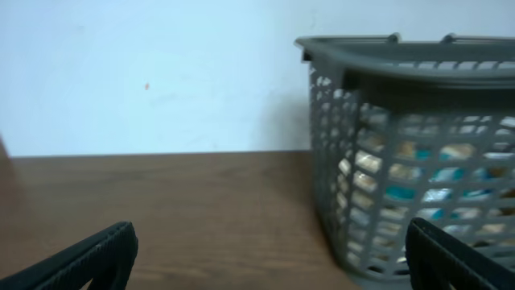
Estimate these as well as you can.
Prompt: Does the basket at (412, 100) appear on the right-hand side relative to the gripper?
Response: Yes

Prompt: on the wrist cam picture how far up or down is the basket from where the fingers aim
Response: Target offset 20 millimetres up.

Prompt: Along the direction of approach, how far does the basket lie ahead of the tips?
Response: Looks like 108 millimetres.

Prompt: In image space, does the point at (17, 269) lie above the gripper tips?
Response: No.

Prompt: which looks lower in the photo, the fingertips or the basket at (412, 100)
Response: In the photo, the fingertips appear lower than the basket at (412, 100).

